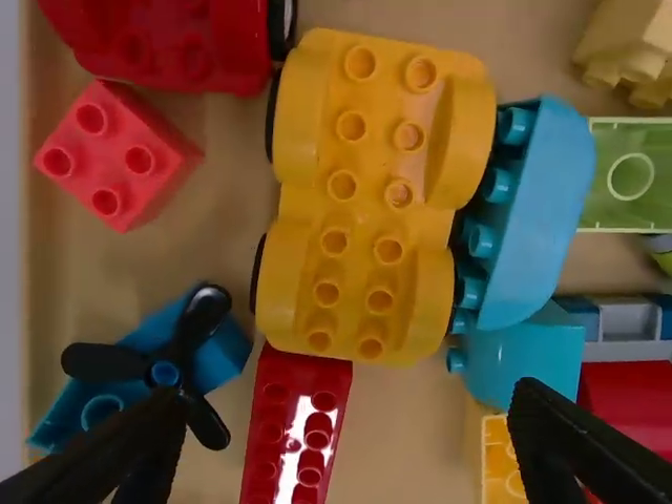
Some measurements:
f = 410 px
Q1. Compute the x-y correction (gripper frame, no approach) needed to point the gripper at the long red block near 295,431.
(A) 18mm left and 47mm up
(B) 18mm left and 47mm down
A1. B

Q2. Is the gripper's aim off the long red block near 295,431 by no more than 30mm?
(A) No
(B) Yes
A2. A

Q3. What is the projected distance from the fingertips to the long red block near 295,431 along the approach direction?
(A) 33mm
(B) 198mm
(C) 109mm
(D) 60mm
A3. A

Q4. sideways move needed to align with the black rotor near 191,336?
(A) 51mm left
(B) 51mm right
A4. A

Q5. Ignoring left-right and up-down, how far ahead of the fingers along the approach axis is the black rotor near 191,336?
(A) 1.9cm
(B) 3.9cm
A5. B

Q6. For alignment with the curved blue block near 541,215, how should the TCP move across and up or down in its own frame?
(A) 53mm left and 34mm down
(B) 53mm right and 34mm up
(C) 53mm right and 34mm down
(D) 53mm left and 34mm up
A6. B

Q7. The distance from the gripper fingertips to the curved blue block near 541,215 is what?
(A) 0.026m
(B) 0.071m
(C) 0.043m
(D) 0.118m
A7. B

